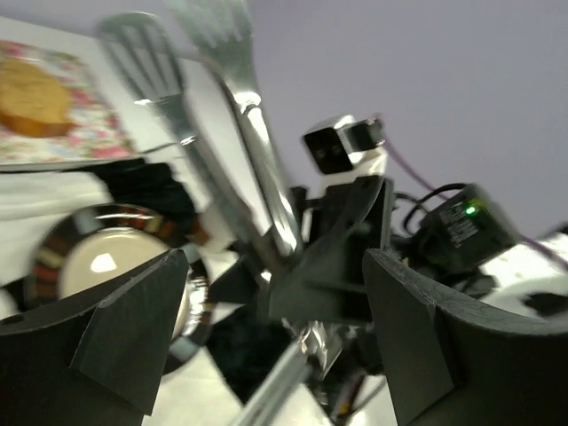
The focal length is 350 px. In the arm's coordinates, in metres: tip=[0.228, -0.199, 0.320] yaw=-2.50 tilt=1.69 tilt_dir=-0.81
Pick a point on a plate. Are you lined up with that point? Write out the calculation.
Plate: at (101, 241)
Going straight down, the gripper lands: below the image
Gap right in the image ~ -0.035 m
Gap up in the image ~ 0.197 m
Image right, in the arm's axes = (cos(yaw), sin(yaw)) = (cos(-2.50), sin(-2.50)) = (-0.801, -0.598)
Image up, in the arm's axes = (-sin(yaw), cos(yaw)) = (0.598, -0.801)
Move = gap right * image right + gap up * image up = -0.035 * (-0.801, -0.598) + 0.197 * (0.598, -0.801) = (0.146, -0.137) m
New position = tip + move = (0.228, -0.199) + (0.146, -0.137) = (0.374, -0.336) m
Distance to move = sqrt(0.146**2 + (-0.137)**2) = 0.200 m
Lined up (within 0.02 m)? 0.200 >= 0.02, so no
